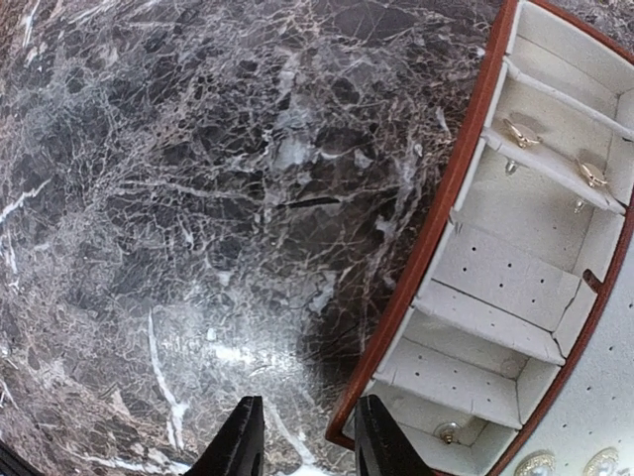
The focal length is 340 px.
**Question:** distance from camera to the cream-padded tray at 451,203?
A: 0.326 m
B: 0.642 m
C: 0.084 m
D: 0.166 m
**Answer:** C

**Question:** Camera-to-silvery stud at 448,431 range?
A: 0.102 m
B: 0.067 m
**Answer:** A

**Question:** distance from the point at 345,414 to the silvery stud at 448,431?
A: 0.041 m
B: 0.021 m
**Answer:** A

